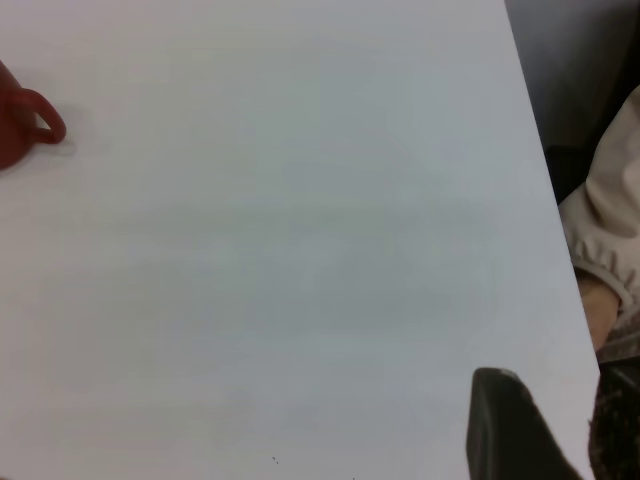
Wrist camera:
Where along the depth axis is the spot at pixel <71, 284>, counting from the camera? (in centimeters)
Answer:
50.6 cm
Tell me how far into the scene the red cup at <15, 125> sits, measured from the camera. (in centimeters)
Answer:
52.6 cm
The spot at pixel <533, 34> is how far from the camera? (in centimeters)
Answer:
86.7 cm
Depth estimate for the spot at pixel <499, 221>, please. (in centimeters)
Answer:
53.4 cm
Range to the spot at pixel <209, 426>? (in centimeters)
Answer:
45.1 cm
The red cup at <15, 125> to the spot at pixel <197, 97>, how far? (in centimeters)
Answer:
16.6 cm
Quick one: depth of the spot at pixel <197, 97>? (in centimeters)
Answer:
60.2 cm
